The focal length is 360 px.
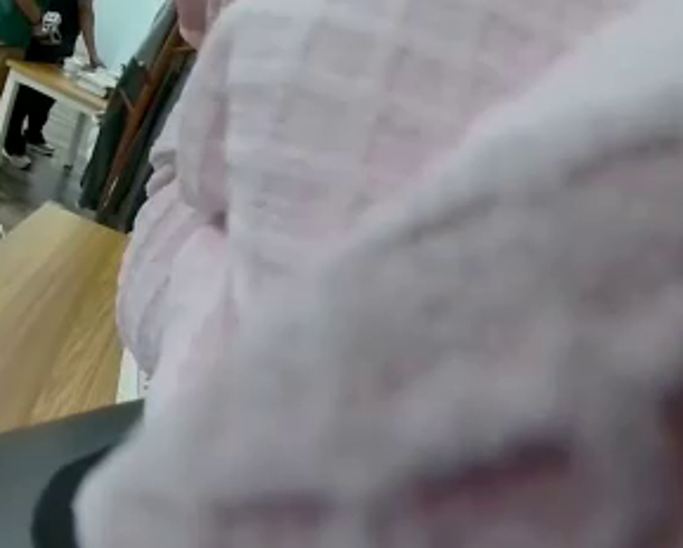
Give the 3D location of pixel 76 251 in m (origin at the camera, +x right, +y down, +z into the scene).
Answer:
(-0.500, -0.027, 0.607)

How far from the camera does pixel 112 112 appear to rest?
3.013 ft

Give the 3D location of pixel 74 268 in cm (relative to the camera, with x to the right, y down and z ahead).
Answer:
(-47.5, 0.3, 57.3)

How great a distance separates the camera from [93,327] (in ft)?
1.64

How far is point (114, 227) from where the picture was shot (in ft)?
3.55

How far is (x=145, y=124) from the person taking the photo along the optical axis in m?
0.95

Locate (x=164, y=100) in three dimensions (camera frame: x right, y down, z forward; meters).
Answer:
(-0.546, -0.501, 0.948)

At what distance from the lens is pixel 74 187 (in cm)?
220.2

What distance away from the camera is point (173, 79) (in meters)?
0.93

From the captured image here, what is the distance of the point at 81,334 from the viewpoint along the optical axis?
0.48 m

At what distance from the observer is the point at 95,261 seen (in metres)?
0.62

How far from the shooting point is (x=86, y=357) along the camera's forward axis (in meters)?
0.45
